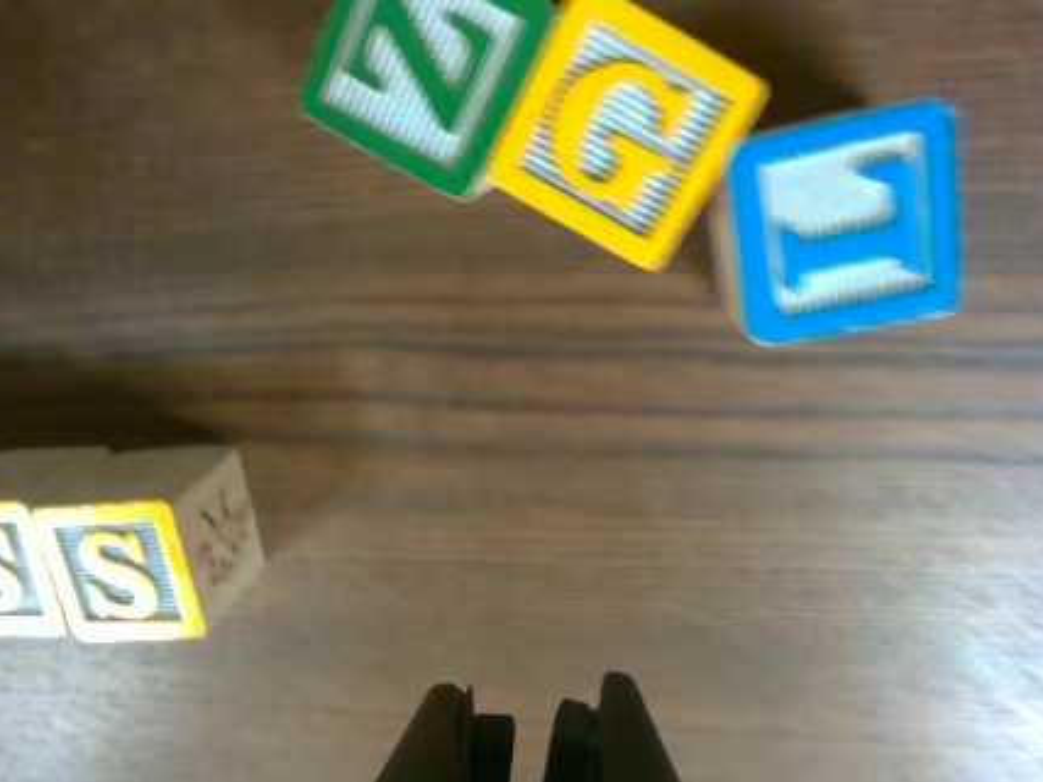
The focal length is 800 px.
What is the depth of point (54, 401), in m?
0.178
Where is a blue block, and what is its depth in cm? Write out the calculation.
Pixel: (841, 211)
Edges: (824, 121), (860, 328)
Span in pixels = sqrt((860 - 824)^2 + (328 - 121)^2) = 210 px
Physical span ≈ 3.0 cm
Distance = focal length * physical span / span in pixels = 800 * 3.0 / 210 = 11.4 cm
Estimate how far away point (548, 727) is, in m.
0.191
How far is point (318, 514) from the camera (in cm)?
17.9
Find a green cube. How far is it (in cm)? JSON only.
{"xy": [423, 62], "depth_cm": 11.5}
